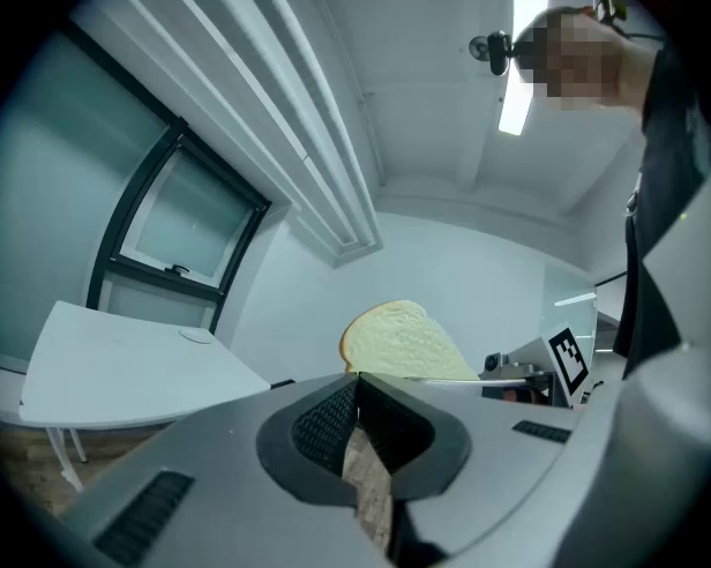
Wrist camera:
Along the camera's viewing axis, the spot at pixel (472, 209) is 1.80 m out.
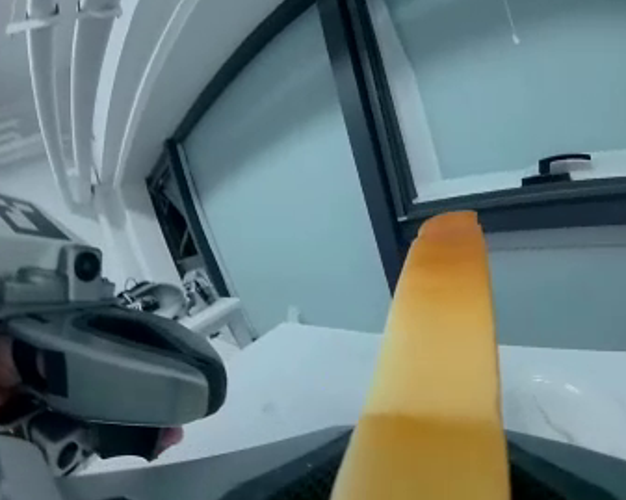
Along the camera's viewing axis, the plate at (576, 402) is 0.18 m out.
